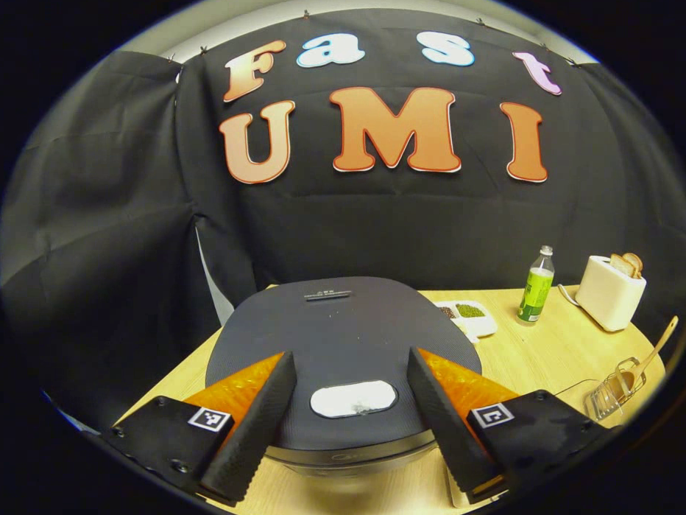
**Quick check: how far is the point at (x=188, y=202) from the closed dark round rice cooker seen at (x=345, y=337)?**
0.96 metres

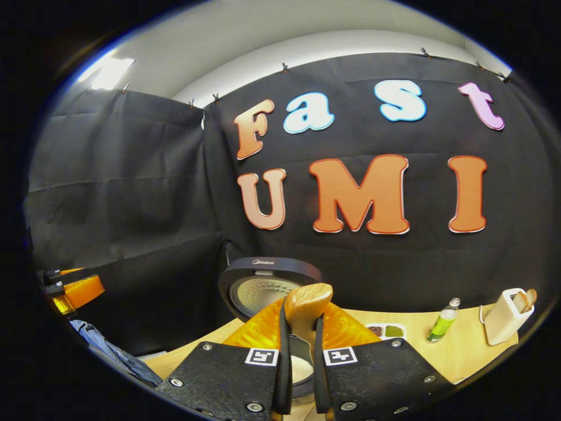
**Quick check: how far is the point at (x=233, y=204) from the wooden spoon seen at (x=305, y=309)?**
1.04 metres

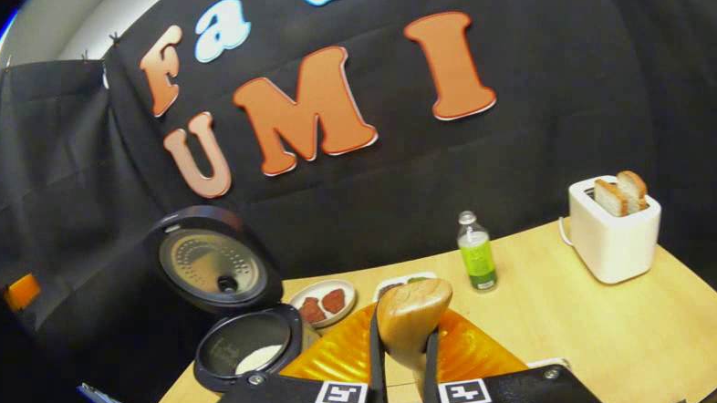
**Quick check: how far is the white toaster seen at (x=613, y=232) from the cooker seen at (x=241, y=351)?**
0.74 metres

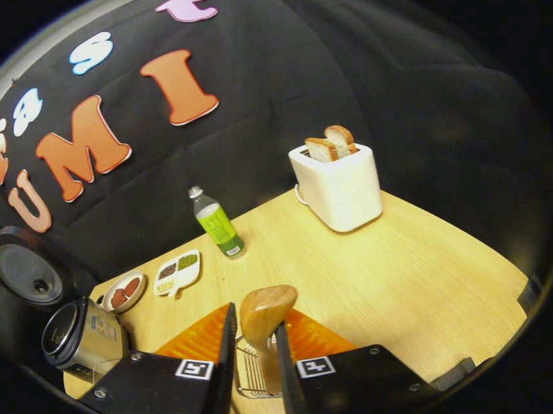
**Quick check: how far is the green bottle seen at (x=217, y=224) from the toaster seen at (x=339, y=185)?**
0.26 metres

